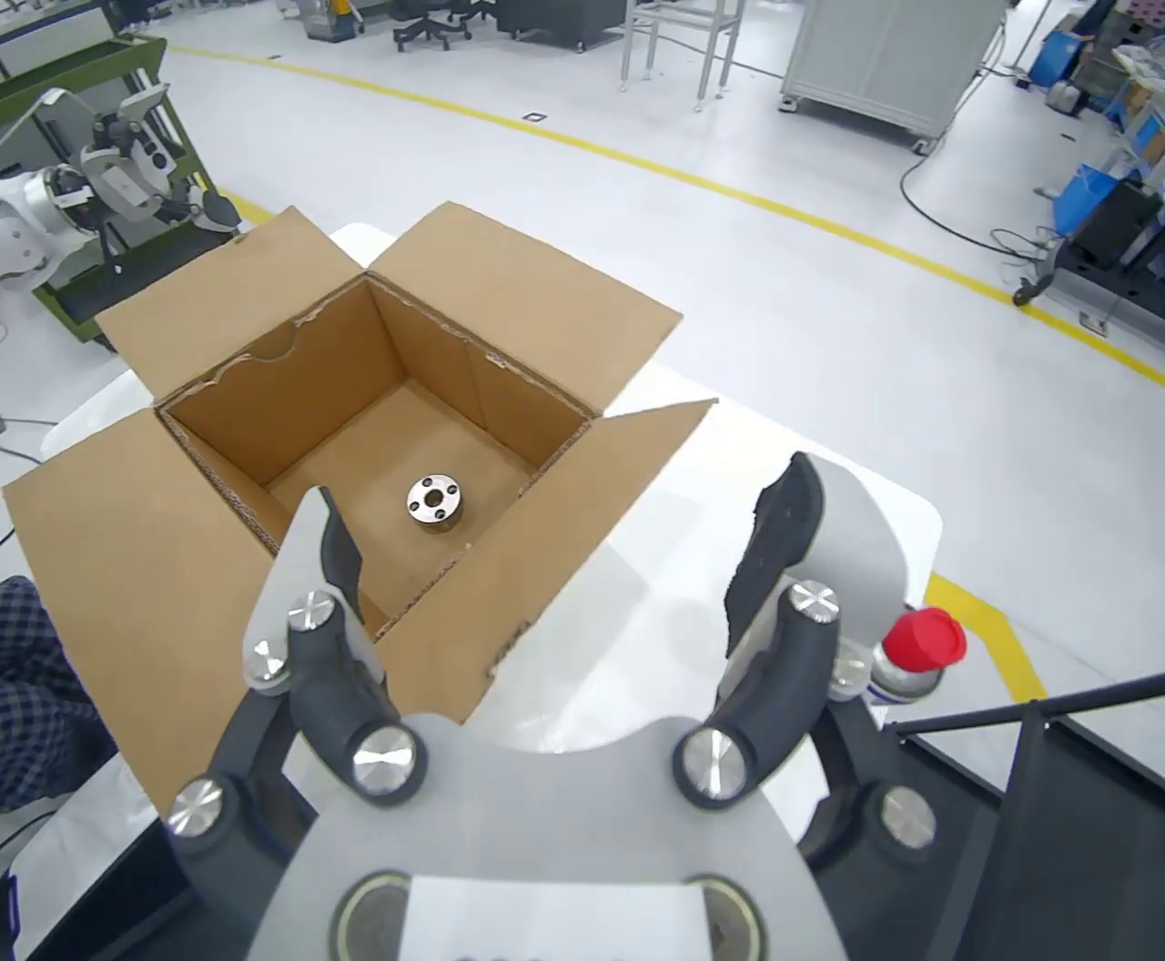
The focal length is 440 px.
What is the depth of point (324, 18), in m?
3.306
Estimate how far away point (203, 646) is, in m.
0.248
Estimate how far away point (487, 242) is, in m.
0.429
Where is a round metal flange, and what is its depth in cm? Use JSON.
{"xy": [434, 499], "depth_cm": 46.4}
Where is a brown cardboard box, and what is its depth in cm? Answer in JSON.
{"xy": [475, 355], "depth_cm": 40.9}
